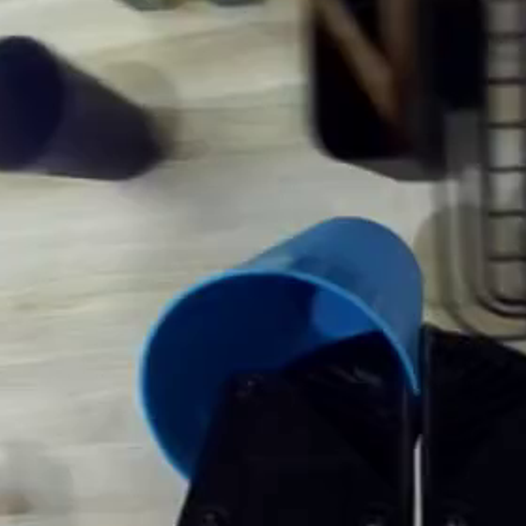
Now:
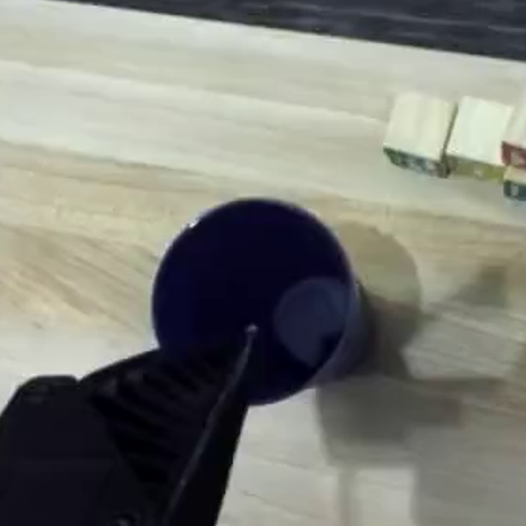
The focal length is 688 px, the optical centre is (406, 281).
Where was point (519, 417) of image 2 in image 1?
[267, 158]
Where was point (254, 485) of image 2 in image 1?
[110, 264]
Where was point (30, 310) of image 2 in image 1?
out of view
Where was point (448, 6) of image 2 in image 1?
out of view
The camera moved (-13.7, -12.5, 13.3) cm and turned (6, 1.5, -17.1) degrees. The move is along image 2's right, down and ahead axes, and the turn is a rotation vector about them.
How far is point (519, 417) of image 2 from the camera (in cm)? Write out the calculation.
Match in image 1: (267, 158)
Lens distortion: small
With the camera's turn undone = (267, 158) rotated by (-6, -1.5, 17.1) degrees = (282, 192)
Disparity in x = 282 − 519 = -237 px
Pixels from centre = 282 − 406 = -124 px
Depth = (focal length × move right − pixels from centre × move ahead) ÷ disparity = (688 × (-13.7) − (-124) × 13.3) ÷ (-237) = (-9425.6 − (-1649.2)) ÷ (-237) = -7776.4 ÷ (-237) = 32.8 cm
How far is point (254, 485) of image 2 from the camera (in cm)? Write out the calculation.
Match in image 1: (110, 264)
Lens distortion: small
With the camera's turn undone = (110, 264) rotated by (-6, -1.5, 17.1) degrees = (97, 245)
Disparity in y = 245 − 485 = -240 px
Pixels from centre = 245 − 281 = -36 px
Depth = (focal length × move down − pixels from centre × move ahead) ÷ disparity = (688 × (-12.5) − (-36) × 13.3) ÷ (-240) = (-8600 − (-478.8)) ÷ (-240) = -8121.2 ÷ (-240) = 33.8 cm
